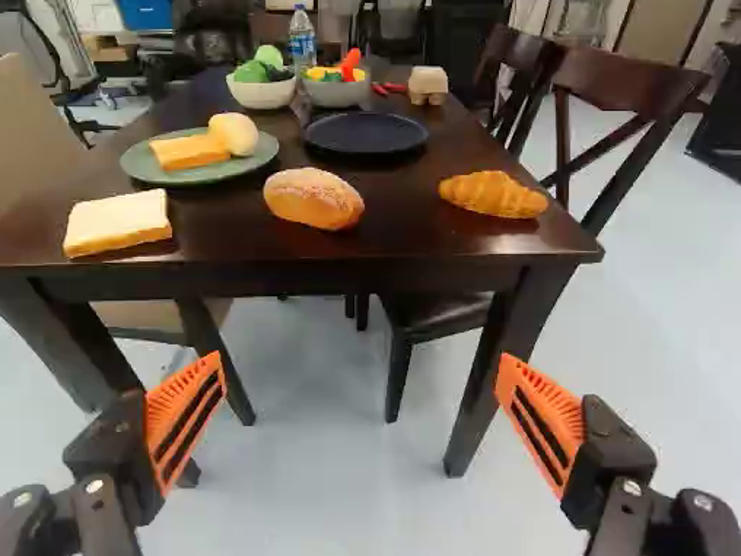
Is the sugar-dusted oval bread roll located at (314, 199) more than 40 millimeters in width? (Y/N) Y
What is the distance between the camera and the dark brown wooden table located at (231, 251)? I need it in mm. 402 millimeters
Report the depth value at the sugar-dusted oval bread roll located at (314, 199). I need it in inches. 16.1 inches
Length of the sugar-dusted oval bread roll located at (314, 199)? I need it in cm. 12.7 centimeters
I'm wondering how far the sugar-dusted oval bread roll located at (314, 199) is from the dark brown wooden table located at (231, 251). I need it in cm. 11.4 centimeters
